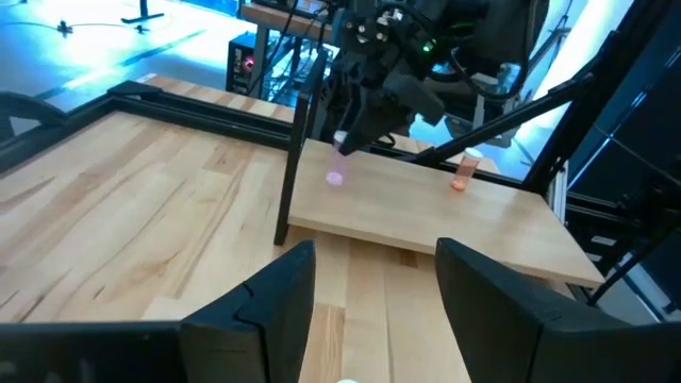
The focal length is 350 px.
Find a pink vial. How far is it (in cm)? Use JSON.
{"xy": [471, 154], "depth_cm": 49.1}
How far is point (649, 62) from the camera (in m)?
2.303
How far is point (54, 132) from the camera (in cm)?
44.4
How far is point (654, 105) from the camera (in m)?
2.198
